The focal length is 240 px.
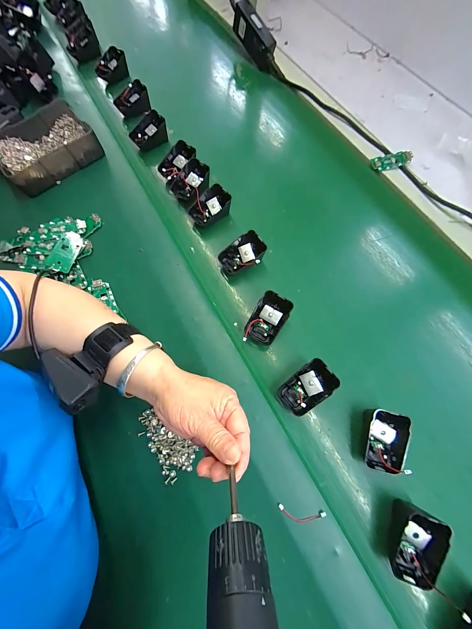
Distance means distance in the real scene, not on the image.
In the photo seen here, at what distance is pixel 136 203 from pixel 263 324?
318 millimetres

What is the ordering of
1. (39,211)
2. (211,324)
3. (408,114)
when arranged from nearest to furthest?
(211,324), (39,211), (408,114)

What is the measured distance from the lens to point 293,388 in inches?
12.59

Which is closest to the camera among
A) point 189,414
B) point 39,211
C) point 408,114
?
point 189,414

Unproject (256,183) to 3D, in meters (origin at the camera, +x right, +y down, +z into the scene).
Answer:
(0.059, -0.379, 0.703)

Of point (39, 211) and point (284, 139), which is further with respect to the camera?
point (284, 139)

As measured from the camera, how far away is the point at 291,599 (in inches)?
9.84

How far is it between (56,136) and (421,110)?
29.74 inches

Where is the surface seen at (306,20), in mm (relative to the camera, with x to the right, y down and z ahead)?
(185, -769, 635)

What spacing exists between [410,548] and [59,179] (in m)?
0.73

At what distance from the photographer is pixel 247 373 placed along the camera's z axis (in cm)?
33.5

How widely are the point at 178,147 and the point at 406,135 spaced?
51.9 cm

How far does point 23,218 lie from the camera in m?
0.43

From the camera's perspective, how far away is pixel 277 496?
0.916 feet

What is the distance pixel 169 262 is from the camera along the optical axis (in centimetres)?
38.5

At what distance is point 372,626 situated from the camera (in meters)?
0.25

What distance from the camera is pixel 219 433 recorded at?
0.674 feet

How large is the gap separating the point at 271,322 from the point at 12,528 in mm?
307

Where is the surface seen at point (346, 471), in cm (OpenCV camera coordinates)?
(13.5, 19.3, 29.8)

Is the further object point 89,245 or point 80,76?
point 80,76

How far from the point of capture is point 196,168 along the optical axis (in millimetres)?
414

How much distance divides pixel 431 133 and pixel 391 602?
0.77 metres

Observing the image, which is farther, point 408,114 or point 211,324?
point 408,114
